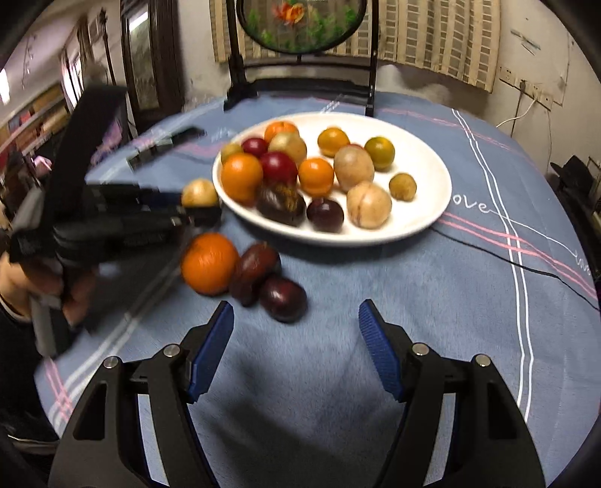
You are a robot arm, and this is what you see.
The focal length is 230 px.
Q: In the actual world, the dark plum at 283,299 is how far from the wrinkled brown fruit at 255,272? Answer in a sentence.
A: Measured point to point, the dark plum at 283,299 and the wrinkled brown fruit at 255,272 are 2.3 centimeters apart.
Q: Estimate how far the yellow fruit at 199,193 lies from the spot at pixel 465,327 in the physical scene. Answer in a sentence.
A: The distance of the spot at pixel 465,327 from the yellow fruit at 199,193 is about 24.0 centimeters.
Q: is the wrinkled brown fruit at 255,272 more distant from the lens than the yellow fruit at 199,193
A: no
